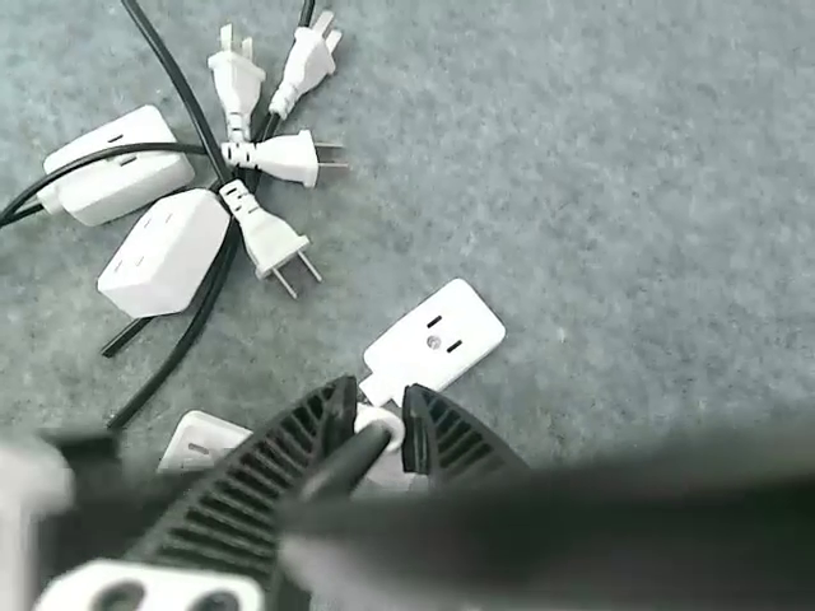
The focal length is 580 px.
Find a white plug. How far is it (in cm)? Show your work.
Pixel: (154, 274)
Edge pixels: (128, 314), (211, 192)
Apparent size = √((211 − 128)² + (314 − 192)²) = 148 px
True size ≈ 5.5 cm
Depth = focal length × true size ÷ apparent size = 580 × 5.5 ÷ 148 = 21.6 cm
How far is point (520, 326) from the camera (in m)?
0.24
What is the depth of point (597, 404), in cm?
23.6
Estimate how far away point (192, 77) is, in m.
0.28
